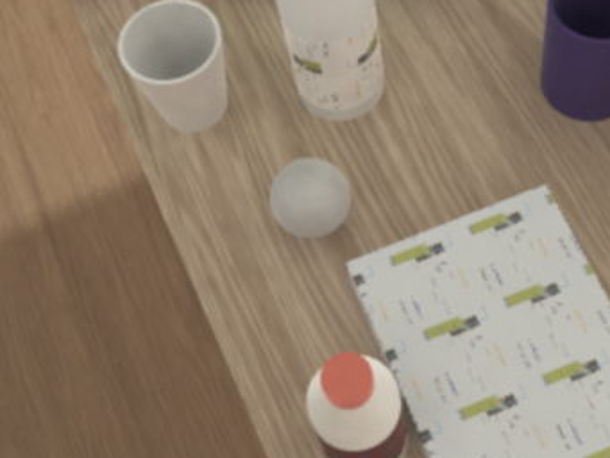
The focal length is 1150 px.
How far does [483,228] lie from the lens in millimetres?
787

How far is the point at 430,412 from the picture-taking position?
0.735m

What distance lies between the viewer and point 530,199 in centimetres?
79.2

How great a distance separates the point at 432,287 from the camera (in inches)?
30.44

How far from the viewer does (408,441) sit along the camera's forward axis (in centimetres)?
76.0

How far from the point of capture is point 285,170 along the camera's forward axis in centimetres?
80.5

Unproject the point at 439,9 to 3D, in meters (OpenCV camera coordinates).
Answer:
(0.107, -0.175, 0.911)

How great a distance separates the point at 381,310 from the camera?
0.771 metres

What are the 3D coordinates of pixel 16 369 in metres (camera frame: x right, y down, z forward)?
(-0.403, 0.197, 1.660)

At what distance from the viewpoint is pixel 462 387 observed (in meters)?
0.740

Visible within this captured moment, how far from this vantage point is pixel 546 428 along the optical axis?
28.37 inches

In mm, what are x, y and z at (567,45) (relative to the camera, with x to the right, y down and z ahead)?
(180, -125, 777)
